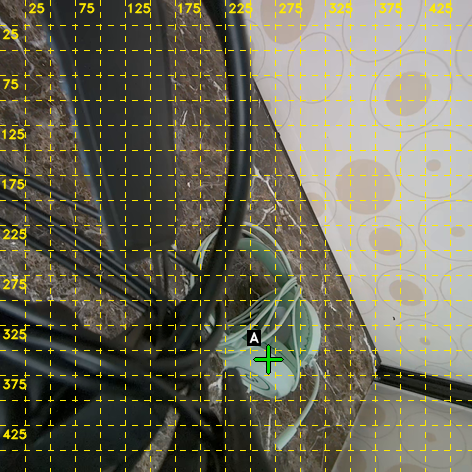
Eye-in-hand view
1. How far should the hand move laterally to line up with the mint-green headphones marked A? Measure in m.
That's 0.066 m to the right.
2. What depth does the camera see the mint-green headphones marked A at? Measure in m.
0.320 m from the camera.
